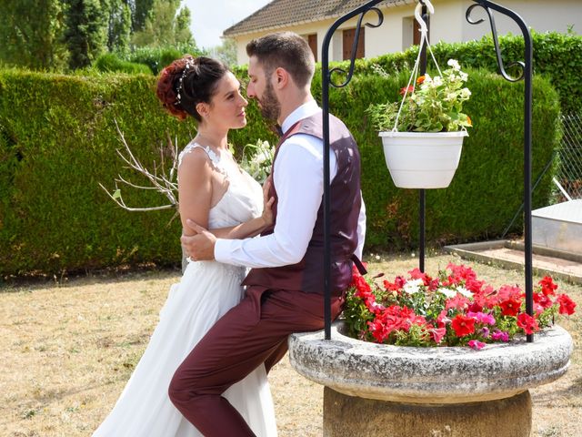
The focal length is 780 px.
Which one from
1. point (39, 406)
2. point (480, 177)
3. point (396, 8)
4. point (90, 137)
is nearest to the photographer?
point (39, 406)

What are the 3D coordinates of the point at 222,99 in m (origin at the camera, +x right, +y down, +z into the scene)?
(-0.30, -0.52, 3.45)

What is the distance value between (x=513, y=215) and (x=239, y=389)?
27.0 feet

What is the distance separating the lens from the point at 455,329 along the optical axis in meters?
2.63

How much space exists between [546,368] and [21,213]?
23.6 feet

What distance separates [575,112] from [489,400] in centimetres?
1254

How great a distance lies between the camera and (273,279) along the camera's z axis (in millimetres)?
2939

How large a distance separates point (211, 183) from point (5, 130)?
5952mm

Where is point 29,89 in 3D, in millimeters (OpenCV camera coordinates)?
(-2848, -1402, 8547)

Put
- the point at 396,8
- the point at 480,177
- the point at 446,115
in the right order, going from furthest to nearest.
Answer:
the point at 396,8, the point at 480,177, the point at 446,115

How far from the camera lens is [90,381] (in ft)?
18.4

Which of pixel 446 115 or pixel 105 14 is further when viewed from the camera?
pixel 105 14

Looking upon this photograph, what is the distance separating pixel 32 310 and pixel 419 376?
5961 millimetres

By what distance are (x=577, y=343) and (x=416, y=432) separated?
13.1 feet

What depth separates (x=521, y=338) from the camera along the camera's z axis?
9.16 feet

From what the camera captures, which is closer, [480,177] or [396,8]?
[480,177]

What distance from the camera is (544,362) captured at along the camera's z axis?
2572mm

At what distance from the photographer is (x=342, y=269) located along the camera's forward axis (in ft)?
9.62

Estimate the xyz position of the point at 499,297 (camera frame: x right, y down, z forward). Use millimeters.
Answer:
(801, 302, 3012)

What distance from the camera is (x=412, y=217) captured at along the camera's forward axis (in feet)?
33.8

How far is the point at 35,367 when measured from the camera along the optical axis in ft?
19.4

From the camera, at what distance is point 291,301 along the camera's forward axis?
287cm

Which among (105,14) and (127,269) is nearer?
(127,269)
